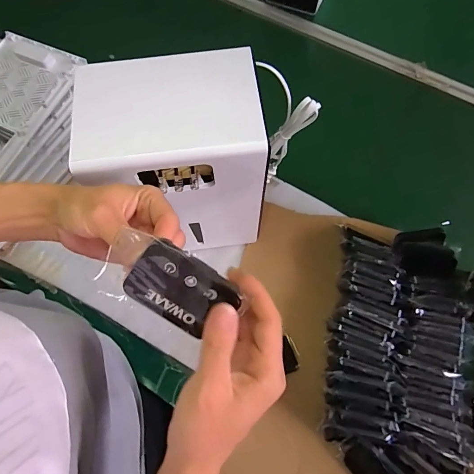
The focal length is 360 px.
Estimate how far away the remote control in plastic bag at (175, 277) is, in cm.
28.4
